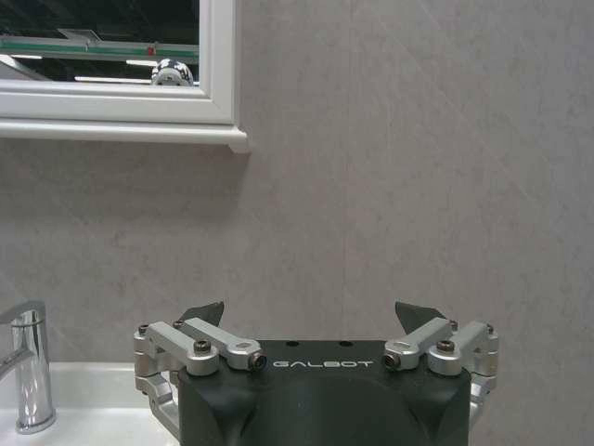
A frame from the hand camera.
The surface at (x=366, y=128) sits 618 mm from the camera.
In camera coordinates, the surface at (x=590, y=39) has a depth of 626 mm.
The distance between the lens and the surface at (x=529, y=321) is 657 mm.
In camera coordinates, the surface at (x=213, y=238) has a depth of 616 mm.
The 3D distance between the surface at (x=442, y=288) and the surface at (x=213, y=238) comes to 413 mm.
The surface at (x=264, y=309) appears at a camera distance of 630 mm.
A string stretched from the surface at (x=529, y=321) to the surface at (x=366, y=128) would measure 462 mm.
